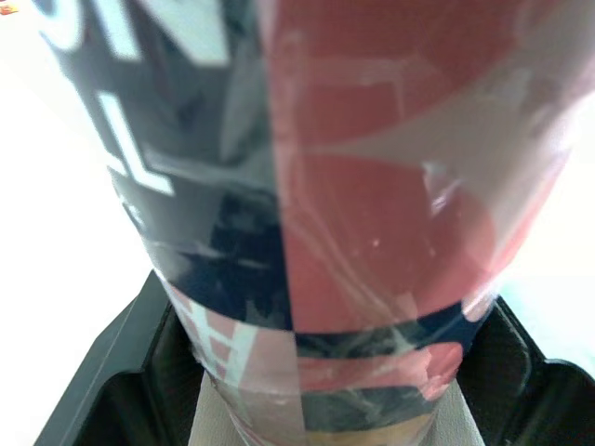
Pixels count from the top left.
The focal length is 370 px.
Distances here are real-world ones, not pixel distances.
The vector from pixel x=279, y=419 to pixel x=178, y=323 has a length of 1.0 in.
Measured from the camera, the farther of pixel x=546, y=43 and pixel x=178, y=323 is pixel x=178, y=323.
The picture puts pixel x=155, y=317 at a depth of 2.5 in.
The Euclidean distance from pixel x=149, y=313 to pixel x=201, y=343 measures 0.5 in.
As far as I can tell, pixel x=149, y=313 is 2.6 in from the camera.
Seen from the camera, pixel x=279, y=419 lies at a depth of 2.4 in.
